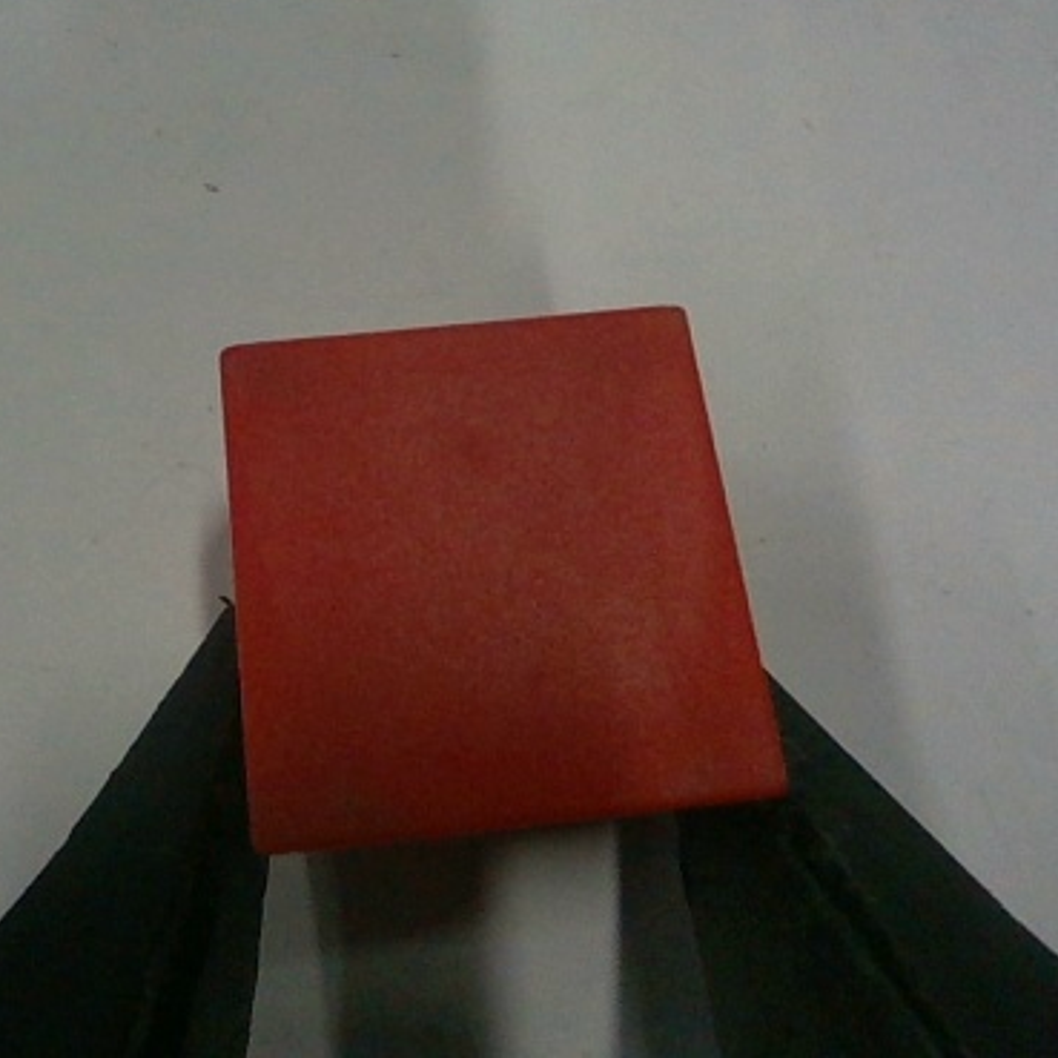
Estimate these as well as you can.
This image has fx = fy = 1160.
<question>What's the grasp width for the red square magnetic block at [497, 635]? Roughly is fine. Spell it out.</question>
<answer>three centimetres</answer>
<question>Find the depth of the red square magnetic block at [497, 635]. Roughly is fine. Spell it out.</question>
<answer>eight centimetres</answer>
